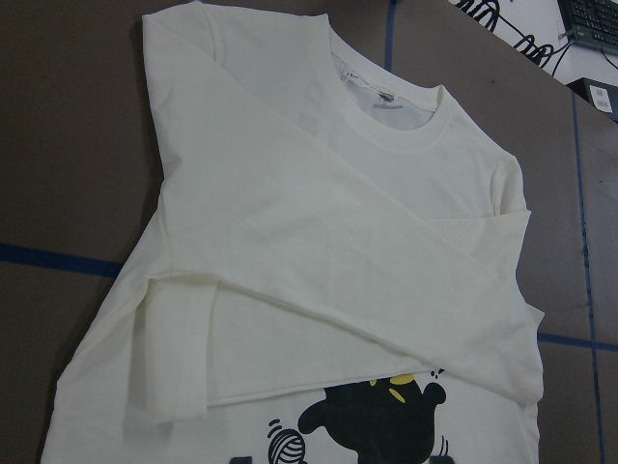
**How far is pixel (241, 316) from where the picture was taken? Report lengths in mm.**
approx. 331 millimetres

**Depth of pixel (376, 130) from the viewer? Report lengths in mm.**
approx. 449 millimetres

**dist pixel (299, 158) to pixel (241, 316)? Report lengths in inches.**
approx. 5.7 inches

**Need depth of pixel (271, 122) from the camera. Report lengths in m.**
approx. 0.378 metres

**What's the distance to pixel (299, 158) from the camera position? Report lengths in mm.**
approx. 388 millimetres

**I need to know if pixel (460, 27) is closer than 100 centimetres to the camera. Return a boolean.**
true

